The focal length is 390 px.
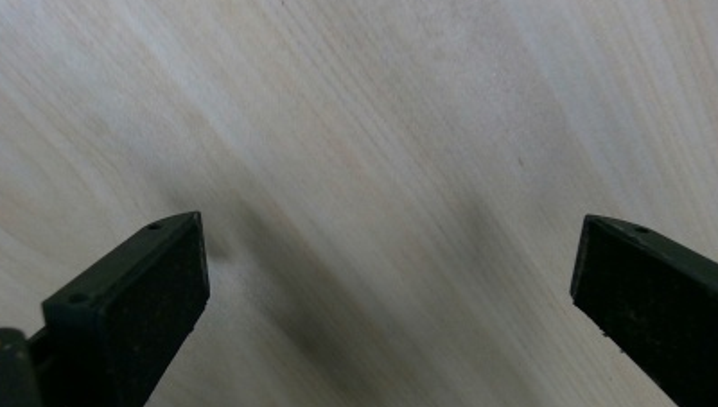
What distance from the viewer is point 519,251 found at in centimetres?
12.1

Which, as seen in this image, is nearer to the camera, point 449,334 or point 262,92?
point 262,92

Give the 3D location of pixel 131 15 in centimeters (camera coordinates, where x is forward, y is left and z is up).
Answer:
(9.6, 5.7, 4.7)

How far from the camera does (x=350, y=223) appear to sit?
0.372 feet

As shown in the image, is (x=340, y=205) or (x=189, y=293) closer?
(x=189, y=293)

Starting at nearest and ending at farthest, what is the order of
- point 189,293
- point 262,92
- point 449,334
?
point 189,293 < point 262,92 < point 449,334

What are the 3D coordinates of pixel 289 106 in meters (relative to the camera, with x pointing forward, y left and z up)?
(0.105, 0.019, 0.026)

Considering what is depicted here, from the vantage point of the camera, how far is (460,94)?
10.9 centimetres

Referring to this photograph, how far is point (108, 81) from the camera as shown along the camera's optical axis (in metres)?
0.099

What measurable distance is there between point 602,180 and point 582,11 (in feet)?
0.160

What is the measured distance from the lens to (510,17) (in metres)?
0.106

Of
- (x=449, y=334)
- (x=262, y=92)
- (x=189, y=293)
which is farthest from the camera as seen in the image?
(x=449, y=334)

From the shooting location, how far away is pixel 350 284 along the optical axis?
117 millimetres

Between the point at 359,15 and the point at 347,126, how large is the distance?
0.095 ft

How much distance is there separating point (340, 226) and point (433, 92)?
46 mm

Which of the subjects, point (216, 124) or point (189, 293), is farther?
point (216, 124)

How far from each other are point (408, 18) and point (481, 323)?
94mm

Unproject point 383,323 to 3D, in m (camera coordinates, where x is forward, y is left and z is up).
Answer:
(0.121, -0.007, -0.037)

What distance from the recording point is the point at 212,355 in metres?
0.118

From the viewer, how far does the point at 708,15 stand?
0.111m

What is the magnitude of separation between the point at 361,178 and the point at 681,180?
100 mm

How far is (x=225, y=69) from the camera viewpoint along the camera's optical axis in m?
0.101

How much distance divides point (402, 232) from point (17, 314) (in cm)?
11.3
